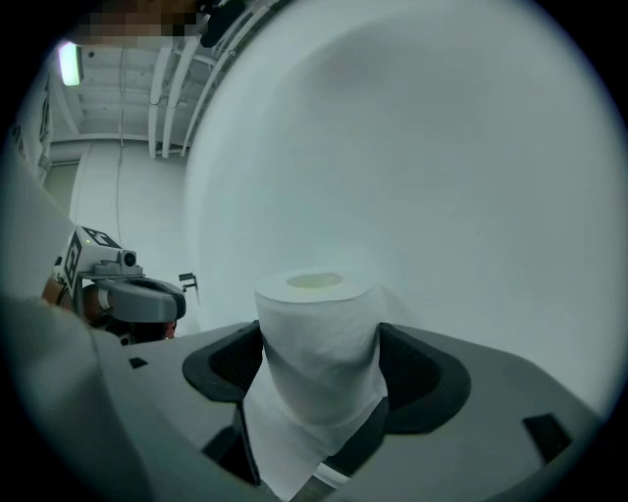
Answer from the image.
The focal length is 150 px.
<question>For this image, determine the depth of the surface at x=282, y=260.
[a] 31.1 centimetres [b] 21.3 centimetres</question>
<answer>b</answer>
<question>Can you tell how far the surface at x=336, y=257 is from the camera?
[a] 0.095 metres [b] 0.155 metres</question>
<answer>b</answer>
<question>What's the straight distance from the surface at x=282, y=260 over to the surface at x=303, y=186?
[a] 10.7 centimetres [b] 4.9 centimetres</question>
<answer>a</answer>
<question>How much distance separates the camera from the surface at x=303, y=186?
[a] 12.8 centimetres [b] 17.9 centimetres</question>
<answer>b</answer>
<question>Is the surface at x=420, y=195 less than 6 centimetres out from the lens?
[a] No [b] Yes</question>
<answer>a</answer>
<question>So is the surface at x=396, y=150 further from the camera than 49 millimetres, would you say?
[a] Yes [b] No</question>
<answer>a</answer>
